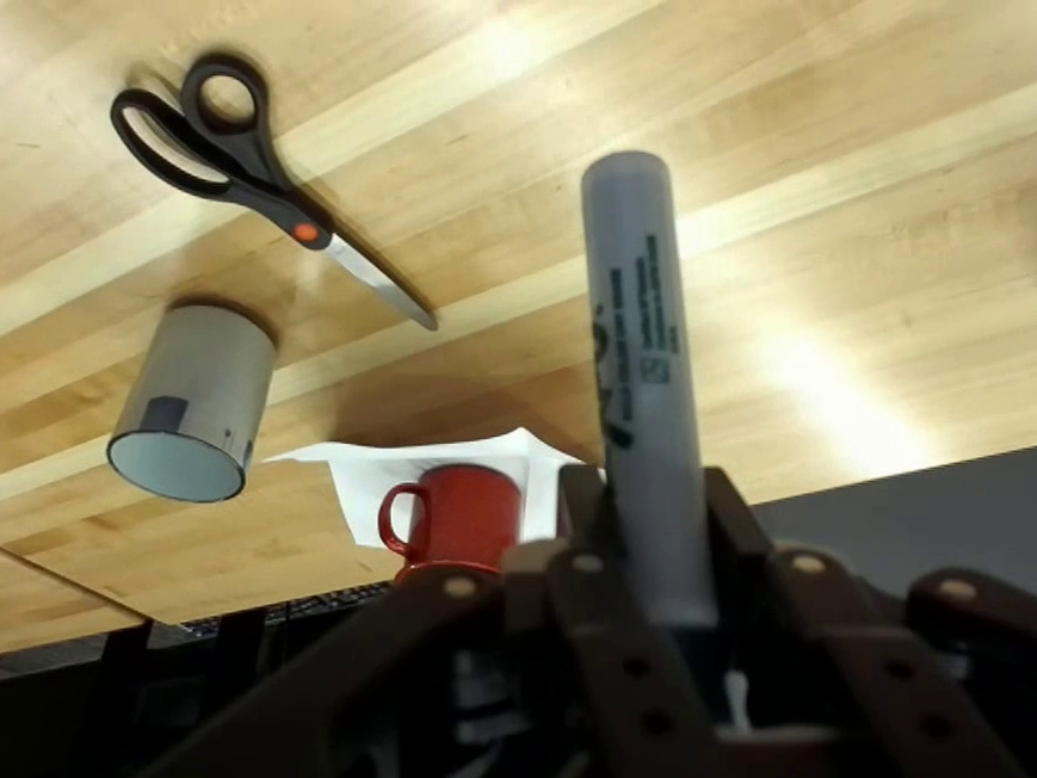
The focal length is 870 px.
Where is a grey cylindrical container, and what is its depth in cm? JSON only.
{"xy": [184, 437], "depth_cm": 44.1}
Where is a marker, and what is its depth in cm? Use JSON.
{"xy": [629, 204], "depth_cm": 16.4}
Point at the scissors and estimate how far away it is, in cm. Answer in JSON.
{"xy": [227, 144], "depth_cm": 39.6}
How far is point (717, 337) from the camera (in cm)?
49.7
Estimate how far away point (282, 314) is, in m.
0.50
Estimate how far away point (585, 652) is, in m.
0.10
